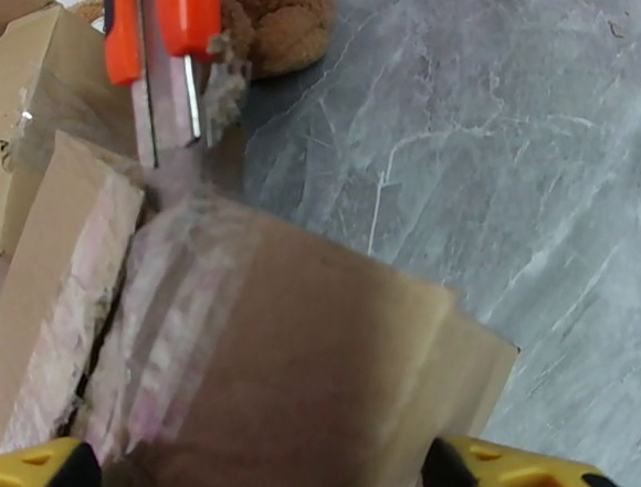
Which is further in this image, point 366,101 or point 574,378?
point 366,101

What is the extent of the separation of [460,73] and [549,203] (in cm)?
9.4

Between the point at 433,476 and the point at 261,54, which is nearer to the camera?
the point at 433,476

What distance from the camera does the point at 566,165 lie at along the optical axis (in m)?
0.210

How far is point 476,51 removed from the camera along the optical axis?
24.8 cm

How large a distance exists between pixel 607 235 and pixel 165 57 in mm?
206

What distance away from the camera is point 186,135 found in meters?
0.088

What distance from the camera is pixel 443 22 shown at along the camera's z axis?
0.263 metres

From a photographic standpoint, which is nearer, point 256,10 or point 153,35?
point 153,35

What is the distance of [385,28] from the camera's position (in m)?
0.283

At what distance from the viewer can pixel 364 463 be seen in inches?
3.07

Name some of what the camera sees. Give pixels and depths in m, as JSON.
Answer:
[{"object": "box", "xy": [297, 376], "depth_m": 0.079}]

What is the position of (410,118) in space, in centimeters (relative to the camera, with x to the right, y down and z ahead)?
(5.3, -7.1, 26.0)

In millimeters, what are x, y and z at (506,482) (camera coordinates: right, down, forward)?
(36, 44, 73)

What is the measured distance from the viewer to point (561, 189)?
20.9cm

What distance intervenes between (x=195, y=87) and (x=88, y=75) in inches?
5.78

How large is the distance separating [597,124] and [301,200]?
0.181 metres

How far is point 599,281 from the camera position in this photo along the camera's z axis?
7.50 inches
